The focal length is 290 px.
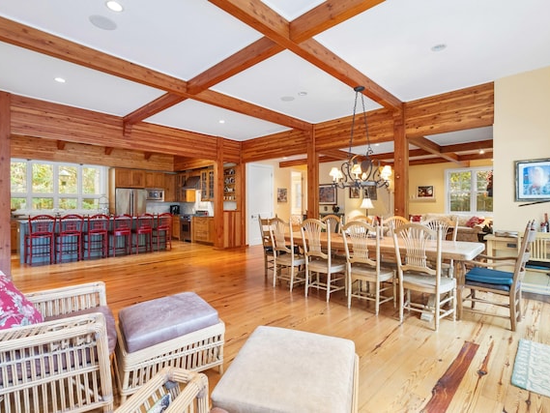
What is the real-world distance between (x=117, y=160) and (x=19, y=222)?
3.20 meters

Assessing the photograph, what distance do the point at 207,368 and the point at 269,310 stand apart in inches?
51.5

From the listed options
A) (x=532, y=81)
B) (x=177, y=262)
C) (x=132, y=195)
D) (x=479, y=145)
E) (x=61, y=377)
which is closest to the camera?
(x=61, y=377)

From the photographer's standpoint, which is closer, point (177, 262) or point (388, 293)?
point (388, 293)

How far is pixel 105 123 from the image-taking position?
552cm

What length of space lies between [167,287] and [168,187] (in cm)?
631

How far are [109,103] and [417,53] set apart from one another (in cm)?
475

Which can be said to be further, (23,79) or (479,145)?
(479,145)

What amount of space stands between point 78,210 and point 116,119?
4.01m

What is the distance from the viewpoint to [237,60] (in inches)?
126

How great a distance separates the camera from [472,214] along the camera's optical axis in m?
8.83

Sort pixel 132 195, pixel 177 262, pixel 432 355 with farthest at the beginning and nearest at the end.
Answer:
pixel 132 195
pixel 177 262
pixel 432 355

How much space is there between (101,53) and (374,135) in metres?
4.35

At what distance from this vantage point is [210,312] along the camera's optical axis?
6.67 ft

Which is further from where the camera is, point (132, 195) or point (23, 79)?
point (132, 195)

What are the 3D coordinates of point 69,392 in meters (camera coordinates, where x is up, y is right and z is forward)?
(-0.96, -1.06, 1.47)

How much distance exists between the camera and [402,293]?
2.96 meters

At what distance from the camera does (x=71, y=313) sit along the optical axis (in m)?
2.02

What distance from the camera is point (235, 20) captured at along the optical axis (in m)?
2.66

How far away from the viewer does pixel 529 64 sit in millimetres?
3667

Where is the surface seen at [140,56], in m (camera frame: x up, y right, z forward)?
(1.72, -1.55, 3.30)

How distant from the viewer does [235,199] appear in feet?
27.8

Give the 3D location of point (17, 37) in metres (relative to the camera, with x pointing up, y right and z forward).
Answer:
(1.59, -2.42, 2.68)
